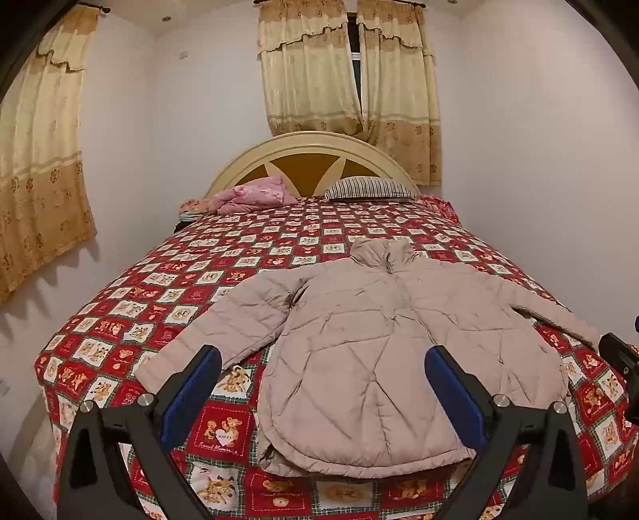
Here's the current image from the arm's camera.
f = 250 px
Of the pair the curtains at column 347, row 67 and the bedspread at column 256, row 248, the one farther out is the curtains.
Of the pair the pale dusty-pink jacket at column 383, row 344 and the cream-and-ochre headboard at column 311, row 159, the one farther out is the cream-and-ochre headboard.
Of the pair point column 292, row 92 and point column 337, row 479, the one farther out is point column 292, row 92.
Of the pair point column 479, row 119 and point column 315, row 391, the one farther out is point column 479, row 119.
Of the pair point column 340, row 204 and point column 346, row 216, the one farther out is point column 340, row 204.
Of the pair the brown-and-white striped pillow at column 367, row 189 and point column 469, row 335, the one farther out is the brown-and-white striped pillow at column 367, row 189.
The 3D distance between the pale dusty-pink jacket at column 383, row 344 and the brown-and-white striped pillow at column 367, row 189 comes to 1.44 m.
